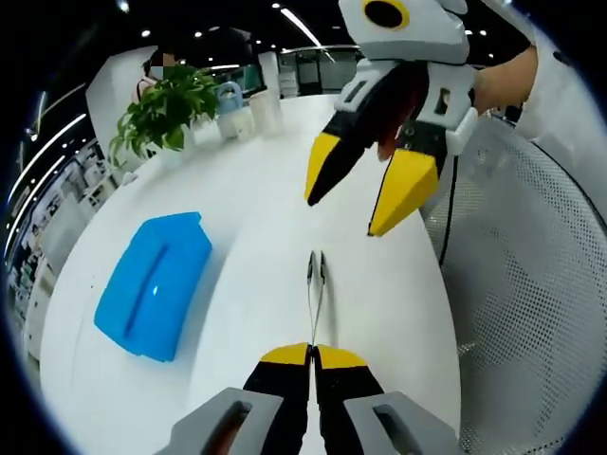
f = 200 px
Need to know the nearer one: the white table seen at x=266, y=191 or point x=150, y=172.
The white table seen at x=266, y=191
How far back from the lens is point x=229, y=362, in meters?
0.144 m
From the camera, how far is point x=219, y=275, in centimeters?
20.8 cm
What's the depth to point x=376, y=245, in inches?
8.4 in
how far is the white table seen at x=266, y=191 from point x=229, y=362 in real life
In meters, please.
0.253 m
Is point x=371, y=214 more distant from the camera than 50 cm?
No
